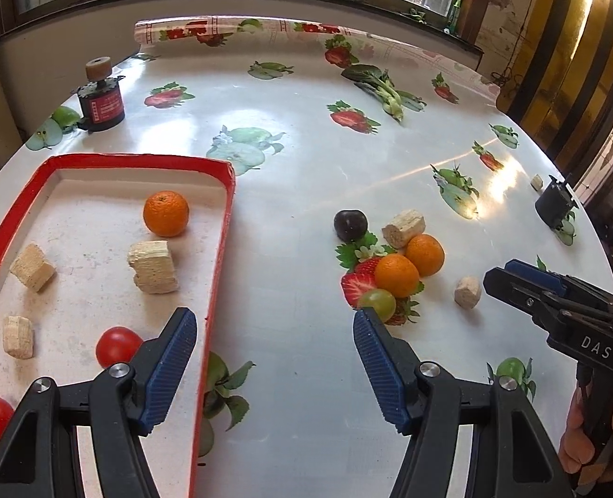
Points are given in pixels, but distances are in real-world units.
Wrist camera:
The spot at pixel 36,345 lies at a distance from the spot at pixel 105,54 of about 157.8 cm.
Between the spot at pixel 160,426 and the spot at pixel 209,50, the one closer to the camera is the spot at pixel 160,426.
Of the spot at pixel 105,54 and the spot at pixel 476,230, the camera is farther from the spot at pixel 105,54.
